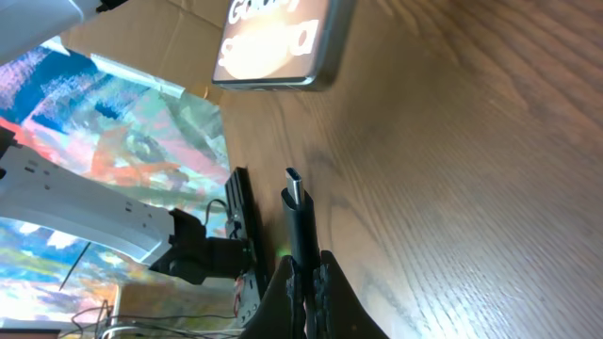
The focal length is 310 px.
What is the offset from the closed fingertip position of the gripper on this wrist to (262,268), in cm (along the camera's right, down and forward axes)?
(-5.7, 12.5, 38.9)

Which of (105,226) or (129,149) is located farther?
(129,149)

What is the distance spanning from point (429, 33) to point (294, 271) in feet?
1.146

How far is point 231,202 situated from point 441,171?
1.380 ft

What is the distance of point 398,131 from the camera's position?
0.346 m

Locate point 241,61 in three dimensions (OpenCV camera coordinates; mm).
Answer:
(-22, -41, 117)

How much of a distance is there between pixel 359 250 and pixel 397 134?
14.0 centimetres

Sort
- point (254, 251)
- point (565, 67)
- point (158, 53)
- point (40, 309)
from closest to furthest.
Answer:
point (565, 67) → point (254, 251) → point (158, 53) → point (40, 309)

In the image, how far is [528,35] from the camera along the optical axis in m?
0.258

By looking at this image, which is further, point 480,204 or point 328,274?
point 480,204

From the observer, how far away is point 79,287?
54.89 inches

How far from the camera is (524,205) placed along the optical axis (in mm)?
230

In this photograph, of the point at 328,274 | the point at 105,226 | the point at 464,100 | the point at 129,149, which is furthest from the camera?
the point at 129,149

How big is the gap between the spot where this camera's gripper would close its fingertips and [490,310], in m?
0.214

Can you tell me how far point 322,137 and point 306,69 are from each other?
37.8 centimetres

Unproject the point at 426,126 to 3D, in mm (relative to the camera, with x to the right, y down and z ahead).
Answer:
(133, -43, 317)

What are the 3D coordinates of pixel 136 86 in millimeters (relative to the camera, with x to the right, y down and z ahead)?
(-467, -235, 872)

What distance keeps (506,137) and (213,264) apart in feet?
1.301

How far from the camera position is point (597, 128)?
0.207m

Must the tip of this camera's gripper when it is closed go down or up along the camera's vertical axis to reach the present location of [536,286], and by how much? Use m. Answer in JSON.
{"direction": "down", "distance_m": 0.049}

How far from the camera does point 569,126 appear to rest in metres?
0.220

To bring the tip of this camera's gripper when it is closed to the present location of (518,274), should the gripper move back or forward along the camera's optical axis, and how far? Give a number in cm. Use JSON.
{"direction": "forward", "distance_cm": 12.7}

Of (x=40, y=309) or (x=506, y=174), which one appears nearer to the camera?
(x=506, y=174)

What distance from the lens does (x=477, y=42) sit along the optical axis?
0.963 ft

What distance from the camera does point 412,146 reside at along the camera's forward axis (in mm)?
326

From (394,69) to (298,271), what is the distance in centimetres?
34.5

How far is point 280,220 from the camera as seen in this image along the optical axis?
495 millimetres
